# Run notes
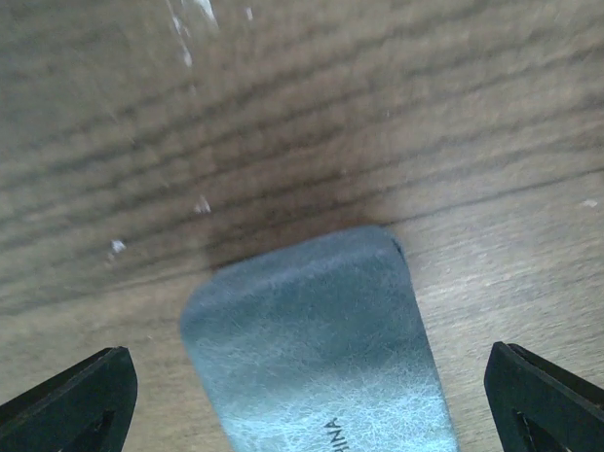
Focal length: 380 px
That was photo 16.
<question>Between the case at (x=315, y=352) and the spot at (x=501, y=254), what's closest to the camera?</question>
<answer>case at (x=315, y=352)</answer>
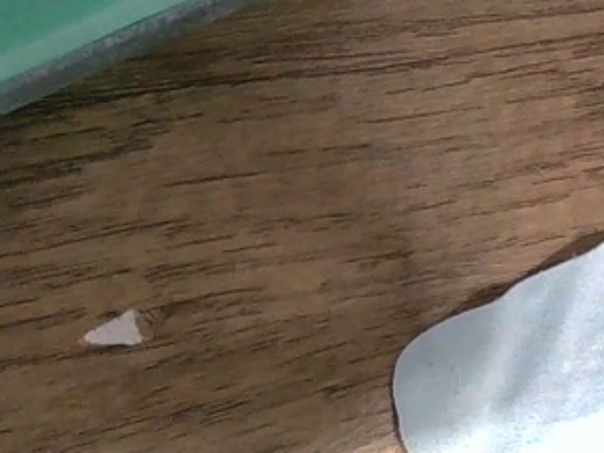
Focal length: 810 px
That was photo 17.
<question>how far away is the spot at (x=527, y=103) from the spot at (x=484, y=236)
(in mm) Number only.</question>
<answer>22</answer>
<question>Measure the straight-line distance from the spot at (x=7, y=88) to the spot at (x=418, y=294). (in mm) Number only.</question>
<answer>66</answer>
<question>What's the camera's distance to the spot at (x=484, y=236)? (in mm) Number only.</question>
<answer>127</answer>
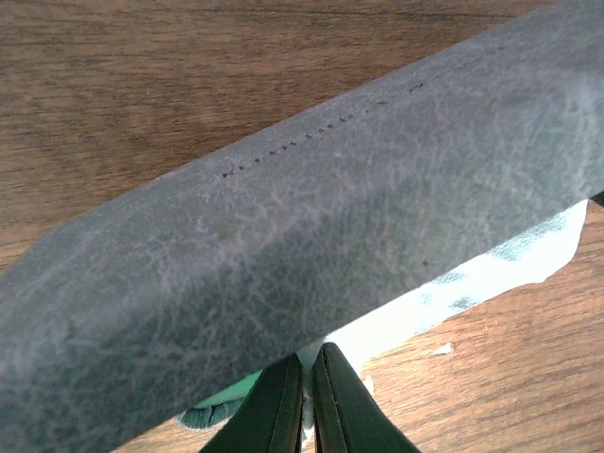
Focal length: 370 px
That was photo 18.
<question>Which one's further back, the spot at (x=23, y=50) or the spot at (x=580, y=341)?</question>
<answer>spot at (x=580, y=341)</answer>
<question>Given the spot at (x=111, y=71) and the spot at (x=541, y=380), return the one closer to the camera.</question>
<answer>spot at (x=111, y=71)</answer>
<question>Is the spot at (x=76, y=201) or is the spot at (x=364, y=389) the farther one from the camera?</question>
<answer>spot at (x=76, y=201)</answer>
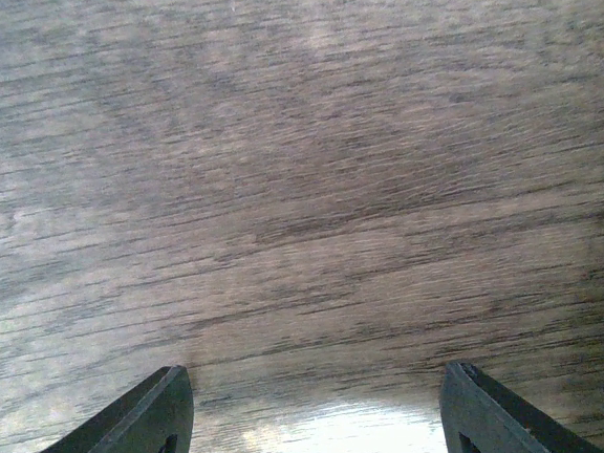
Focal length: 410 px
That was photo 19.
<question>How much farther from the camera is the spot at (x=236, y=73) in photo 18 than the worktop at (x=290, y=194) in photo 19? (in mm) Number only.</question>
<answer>23</answer>
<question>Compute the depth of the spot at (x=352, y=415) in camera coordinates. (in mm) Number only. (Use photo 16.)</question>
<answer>104</answer>
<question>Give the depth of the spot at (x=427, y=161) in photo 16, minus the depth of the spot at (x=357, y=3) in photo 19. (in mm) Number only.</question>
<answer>45</answer>
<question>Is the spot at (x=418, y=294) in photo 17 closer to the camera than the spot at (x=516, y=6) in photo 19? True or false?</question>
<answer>False.</answer>
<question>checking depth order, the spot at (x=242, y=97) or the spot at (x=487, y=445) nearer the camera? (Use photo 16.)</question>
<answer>spot at (x=242, y=97)</answer>
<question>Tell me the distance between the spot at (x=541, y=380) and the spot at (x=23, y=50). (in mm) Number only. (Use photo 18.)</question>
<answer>244</answer>
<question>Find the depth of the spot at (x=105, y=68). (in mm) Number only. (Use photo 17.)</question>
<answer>109</answer>
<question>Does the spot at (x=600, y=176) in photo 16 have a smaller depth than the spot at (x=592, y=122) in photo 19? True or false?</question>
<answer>False.</answer>
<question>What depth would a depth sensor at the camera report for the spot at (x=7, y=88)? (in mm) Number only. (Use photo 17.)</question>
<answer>97</answer>
